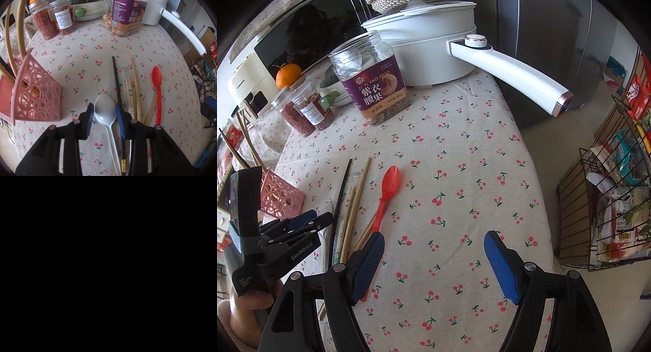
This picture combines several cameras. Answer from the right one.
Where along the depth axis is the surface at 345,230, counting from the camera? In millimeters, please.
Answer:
I'd estimate 206mm.
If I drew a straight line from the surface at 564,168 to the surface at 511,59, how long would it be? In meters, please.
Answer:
Roughly 0.54m.
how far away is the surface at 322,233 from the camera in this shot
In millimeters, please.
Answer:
Around 205mm.
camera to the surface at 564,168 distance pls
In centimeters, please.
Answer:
Depth: 50cm.
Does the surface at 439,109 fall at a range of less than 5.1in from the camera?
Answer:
no
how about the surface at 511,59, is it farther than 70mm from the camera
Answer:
yes
